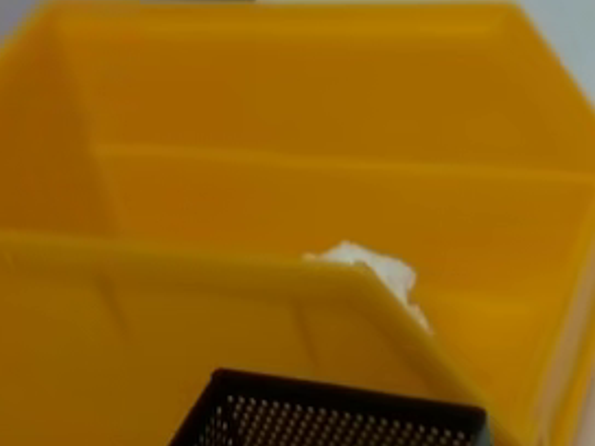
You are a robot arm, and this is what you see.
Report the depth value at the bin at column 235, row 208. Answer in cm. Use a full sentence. The camera sees the bin at column 235, row 208 at a depth of 51.4 cm.
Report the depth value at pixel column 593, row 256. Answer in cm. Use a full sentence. The camera sees pixel column 593, row 256 at a depth of 42.8 cm.
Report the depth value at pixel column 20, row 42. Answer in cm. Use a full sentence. The camera sees pixel column 20, row 42 at a depth of 48.4 cm.
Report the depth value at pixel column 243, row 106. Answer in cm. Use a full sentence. The camera sees pixel column 243, row 106 at a depth of 48.6 cm.
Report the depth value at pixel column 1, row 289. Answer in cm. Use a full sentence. The camera sees pixel column 1, row 289 at a depth of 40.3 cm.
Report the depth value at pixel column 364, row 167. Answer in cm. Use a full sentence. The camera sees pixel column 364, row 167 at a depth of 48.1 cm.
